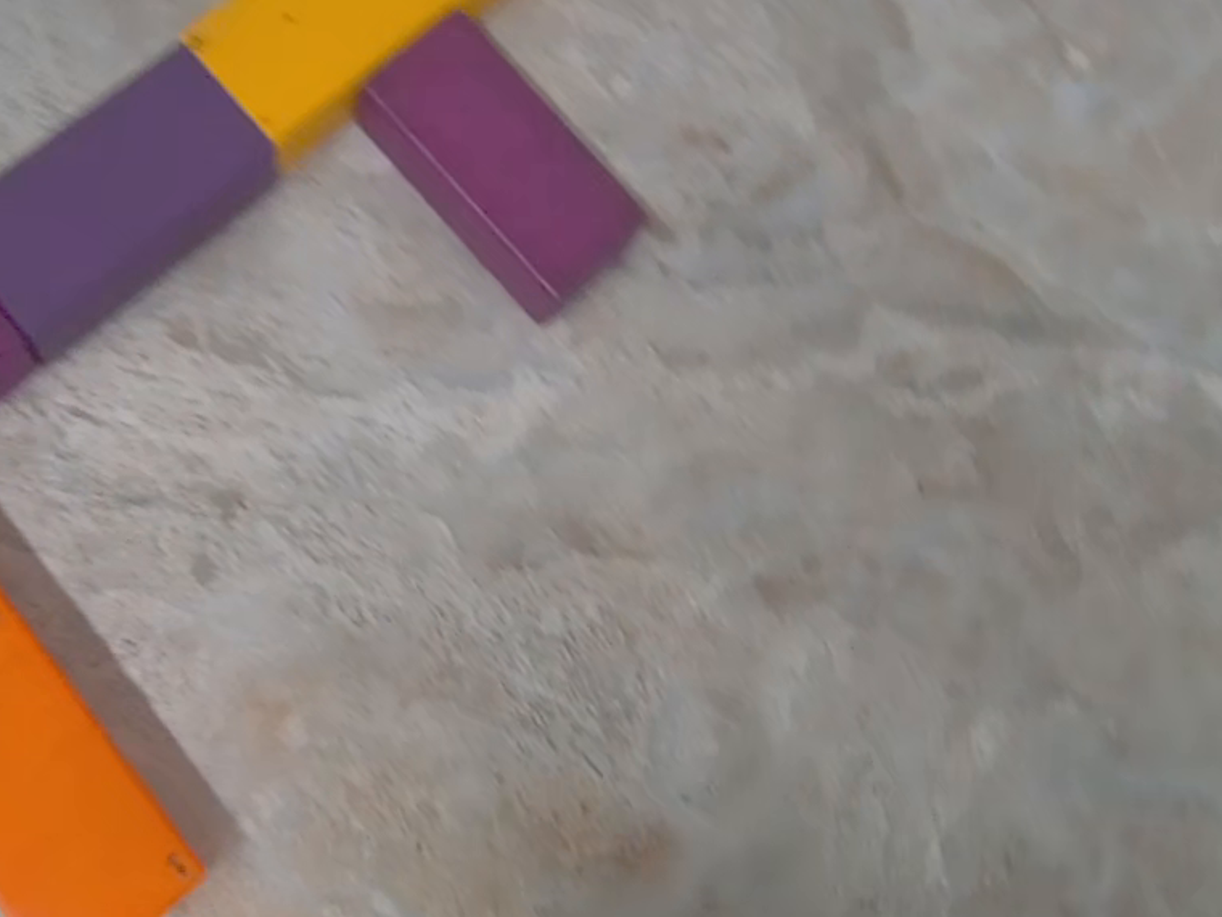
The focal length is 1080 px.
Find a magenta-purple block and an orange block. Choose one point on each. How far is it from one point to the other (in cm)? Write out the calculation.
Magenta-purple block: at (486, 148), depth ≈ 23.6 cm
Orange block: at (57, 826), depth ≈ 18.9 cm
Difference in the image plane ≈ 14.6 cm
Depth difference = 23.6 − 18.9 = 4.7 cm
Total distance = √(difference in the image plane² + depth difference²) = √(14.6² + 4.7²) = 15.3 cm
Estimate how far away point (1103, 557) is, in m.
0.25
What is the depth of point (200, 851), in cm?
20.5
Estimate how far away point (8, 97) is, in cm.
23.8
